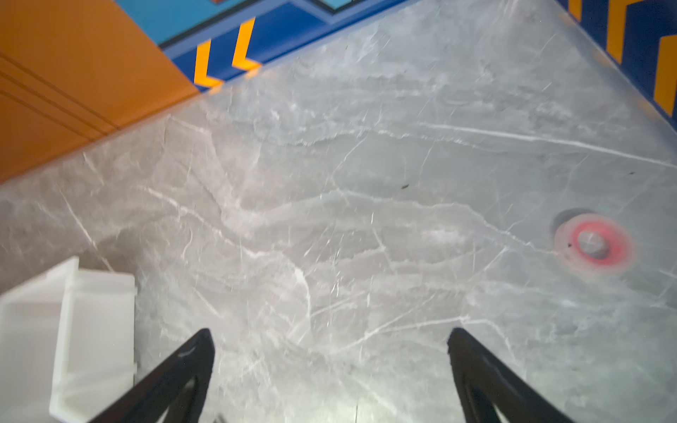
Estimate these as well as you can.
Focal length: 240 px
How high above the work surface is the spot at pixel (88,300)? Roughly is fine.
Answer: 0.06 m
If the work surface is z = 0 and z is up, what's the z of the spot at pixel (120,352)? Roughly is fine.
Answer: 0.02 m
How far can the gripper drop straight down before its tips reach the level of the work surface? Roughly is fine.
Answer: 0.16 m
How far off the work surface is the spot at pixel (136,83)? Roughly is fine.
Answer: 0.04 m
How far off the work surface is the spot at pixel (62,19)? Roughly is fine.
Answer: 0.15 m
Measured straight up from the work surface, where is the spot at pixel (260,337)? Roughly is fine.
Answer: 0.00 m
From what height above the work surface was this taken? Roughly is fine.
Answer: 0.26 m
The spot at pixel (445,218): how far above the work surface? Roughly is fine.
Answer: 0.00 m
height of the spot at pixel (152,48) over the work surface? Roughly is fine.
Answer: 0.08 m
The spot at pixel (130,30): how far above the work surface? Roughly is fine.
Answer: 0.11 m
